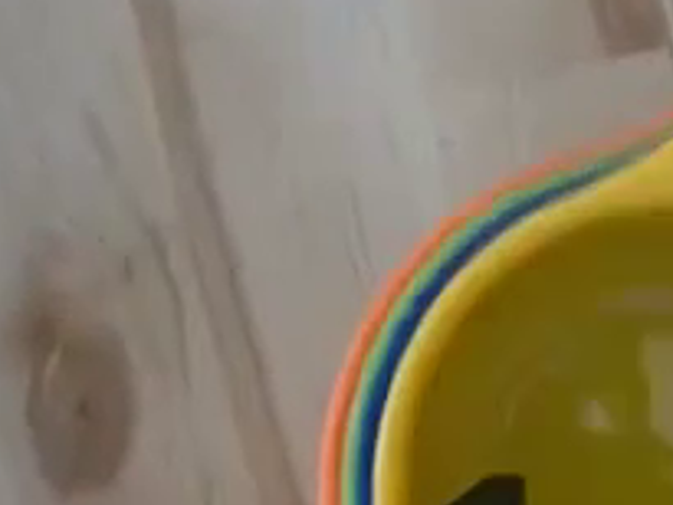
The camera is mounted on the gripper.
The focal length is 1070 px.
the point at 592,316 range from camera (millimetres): 130
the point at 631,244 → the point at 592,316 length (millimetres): 12
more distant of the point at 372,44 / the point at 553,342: point at 372,44
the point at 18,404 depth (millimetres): 188
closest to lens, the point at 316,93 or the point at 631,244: point at 631,244
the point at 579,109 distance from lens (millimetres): 184
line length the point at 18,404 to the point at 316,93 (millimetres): 70
